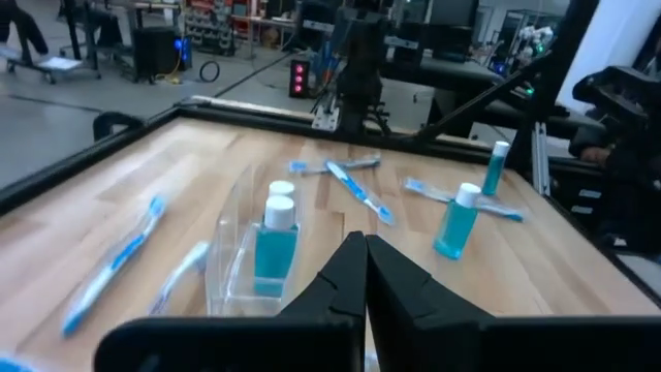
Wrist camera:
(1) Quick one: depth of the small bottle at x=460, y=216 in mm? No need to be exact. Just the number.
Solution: 390
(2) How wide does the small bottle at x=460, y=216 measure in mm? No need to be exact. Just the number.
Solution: 32
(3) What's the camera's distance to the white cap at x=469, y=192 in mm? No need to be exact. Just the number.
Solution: 375
